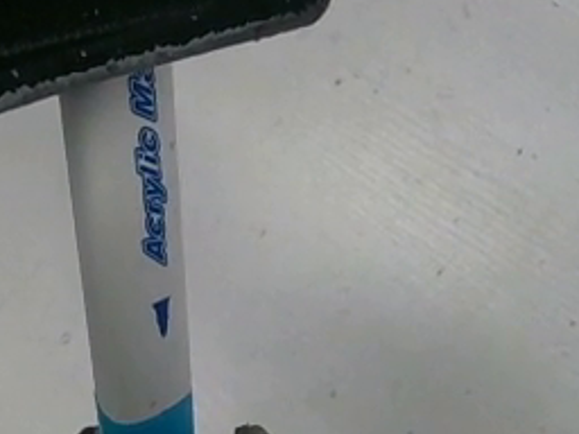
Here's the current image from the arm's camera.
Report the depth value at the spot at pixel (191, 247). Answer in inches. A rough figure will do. 13 in
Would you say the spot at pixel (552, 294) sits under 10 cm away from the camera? no
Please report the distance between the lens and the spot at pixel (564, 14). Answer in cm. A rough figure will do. 32 cm
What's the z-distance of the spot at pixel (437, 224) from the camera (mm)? 309 mm
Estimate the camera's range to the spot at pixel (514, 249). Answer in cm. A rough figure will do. 30 cm
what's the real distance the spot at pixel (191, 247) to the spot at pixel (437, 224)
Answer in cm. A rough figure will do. 9 cm
